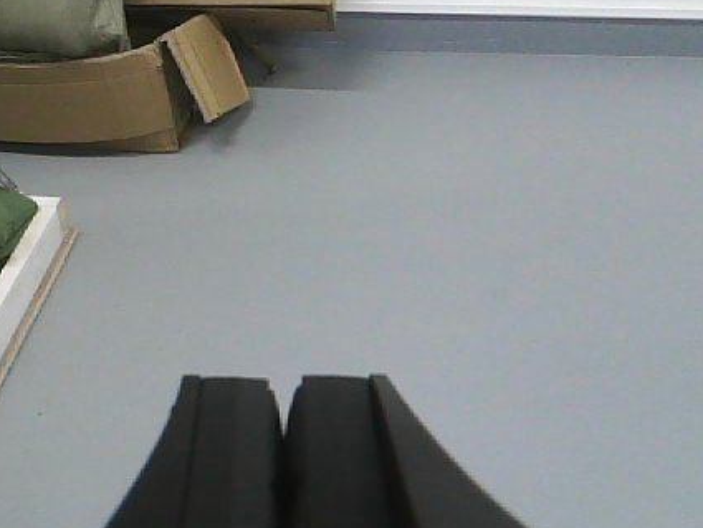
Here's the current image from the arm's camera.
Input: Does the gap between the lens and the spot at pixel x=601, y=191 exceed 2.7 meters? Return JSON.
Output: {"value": false}
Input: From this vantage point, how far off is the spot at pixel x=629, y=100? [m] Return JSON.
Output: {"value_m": 2.05}
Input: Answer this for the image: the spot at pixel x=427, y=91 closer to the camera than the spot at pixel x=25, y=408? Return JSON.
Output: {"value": false}
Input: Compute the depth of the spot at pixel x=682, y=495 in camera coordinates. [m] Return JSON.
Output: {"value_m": 1.20}
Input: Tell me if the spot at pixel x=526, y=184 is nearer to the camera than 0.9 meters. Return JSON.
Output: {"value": false}
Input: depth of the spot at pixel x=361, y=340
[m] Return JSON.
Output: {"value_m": 1.40}
